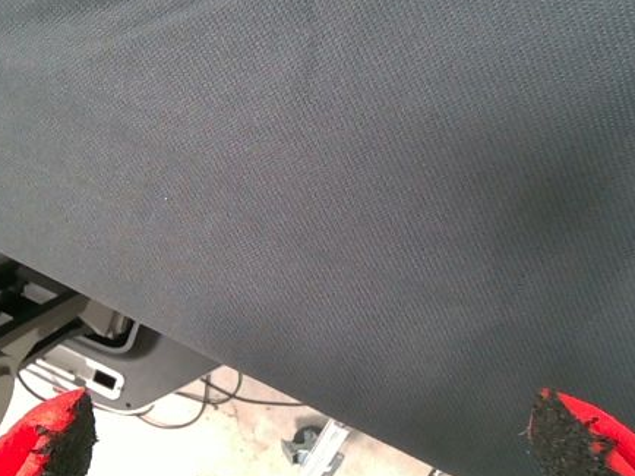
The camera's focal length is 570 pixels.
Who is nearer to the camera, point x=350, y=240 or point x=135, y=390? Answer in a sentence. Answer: Point x=350, y=240 is in front.
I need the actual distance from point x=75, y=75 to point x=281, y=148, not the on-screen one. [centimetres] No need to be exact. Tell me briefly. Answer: Roughly 5 centimeters in a straight line.
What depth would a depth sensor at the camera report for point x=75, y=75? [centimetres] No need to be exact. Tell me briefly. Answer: Somewhere near 13 centimeters.
